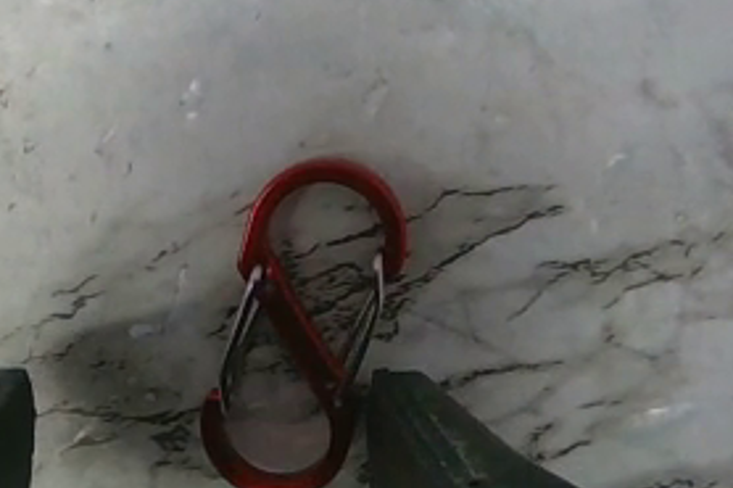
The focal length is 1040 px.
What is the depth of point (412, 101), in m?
0.14
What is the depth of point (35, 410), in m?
0.15
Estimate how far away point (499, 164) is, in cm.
14.1
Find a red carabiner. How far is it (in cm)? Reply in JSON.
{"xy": [270, 291], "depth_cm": 14.9}
